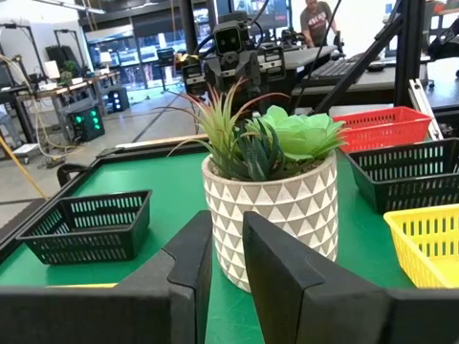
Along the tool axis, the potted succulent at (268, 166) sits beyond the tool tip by 153mm.
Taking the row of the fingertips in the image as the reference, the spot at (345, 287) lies below it.
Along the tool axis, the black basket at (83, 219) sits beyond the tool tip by 333mm.
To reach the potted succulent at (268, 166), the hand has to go right.
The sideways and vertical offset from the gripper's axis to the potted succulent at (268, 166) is 48mm right and 28mm down.
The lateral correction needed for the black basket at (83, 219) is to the left.
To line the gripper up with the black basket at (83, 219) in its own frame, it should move 192mm left and 175mm down.
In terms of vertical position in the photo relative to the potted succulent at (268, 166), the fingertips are further down.
